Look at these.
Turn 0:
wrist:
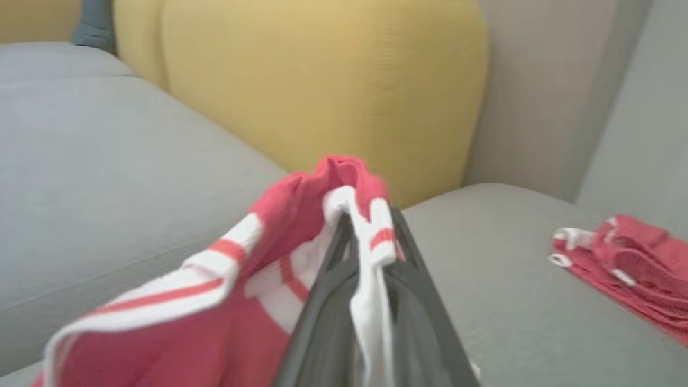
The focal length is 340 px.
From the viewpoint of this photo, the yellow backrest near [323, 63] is 544 mm away.
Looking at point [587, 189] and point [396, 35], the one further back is point [587, 189].
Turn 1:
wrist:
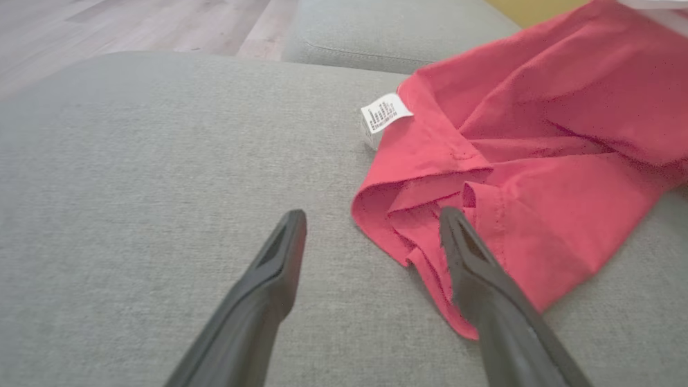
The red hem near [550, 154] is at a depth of 256 mm.
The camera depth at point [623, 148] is 256 mm.
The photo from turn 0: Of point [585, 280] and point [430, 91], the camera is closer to point [585, 280].
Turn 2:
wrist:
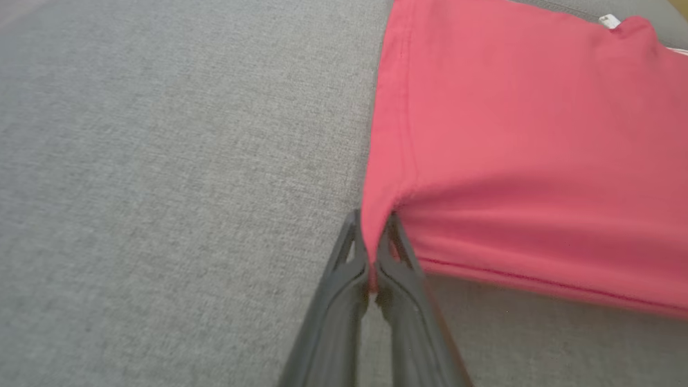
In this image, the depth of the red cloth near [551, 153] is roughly 157 mm.
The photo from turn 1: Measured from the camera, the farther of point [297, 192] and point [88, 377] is point [297, 192].
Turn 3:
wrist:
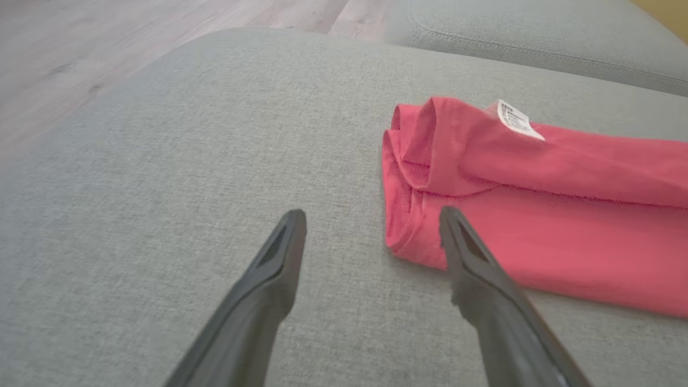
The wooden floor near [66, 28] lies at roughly 1175 mm from the camera.
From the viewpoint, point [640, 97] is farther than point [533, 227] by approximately 129 mm.
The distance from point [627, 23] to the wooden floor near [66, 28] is 1599 mm.
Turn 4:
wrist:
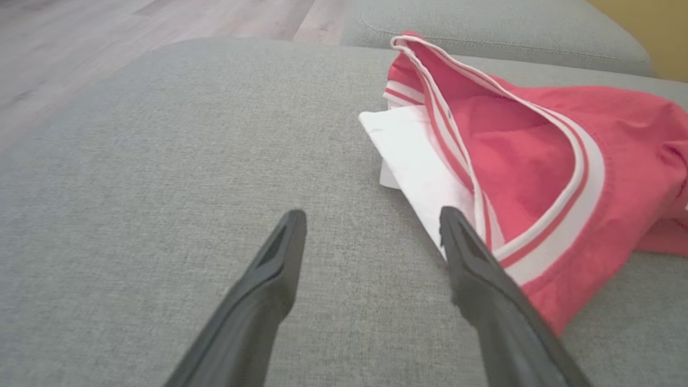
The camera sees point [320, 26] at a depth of 1478 mm.
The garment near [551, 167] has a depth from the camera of 164 mm.
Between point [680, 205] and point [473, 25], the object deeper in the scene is point [473, 25].
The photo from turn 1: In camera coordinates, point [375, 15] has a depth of 637 mm.
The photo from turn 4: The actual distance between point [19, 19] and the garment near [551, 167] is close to 2026 mm.
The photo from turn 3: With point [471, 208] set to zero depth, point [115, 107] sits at 84 mm.
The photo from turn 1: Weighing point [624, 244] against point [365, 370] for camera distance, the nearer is point [365, 370].
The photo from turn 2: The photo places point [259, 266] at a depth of 129 mm.
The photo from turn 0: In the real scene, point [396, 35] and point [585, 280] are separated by 389 mm, point to point.
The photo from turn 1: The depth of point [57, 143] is 253 mm.
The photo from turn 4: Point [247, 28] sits 1414 mm from the camera.
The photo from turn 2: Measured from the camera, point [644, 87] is 201 mm away.
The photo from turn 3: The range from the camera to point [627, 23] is 542 mm.
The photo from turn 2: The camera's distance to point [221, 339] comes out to 116 mm.
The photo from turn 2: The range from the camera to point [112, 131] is 157 mm.
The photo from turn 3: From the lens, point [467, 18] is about 513 mm away.
